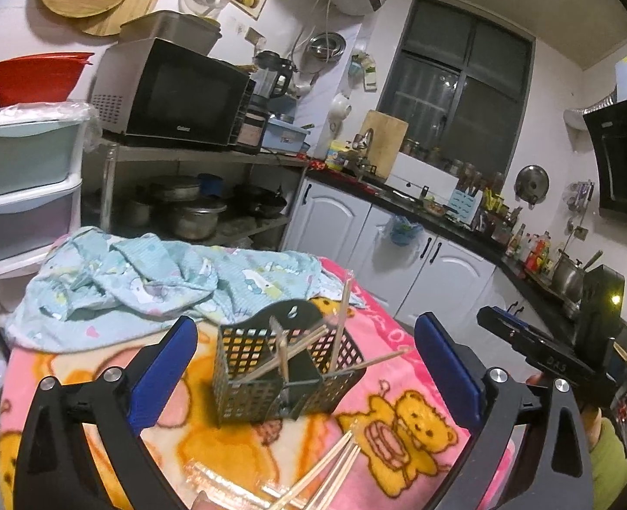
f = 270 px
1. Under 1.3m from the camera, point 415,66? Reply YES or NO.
NO
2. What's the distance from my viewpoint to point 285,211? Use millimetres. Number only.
1632
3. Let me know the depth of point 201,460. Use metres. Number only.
0.219
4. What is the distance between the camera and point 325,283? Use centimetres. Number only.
71.5
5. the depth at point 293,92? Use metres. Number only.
1.303
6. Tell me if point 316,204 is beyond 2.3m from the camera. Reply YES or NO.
NO
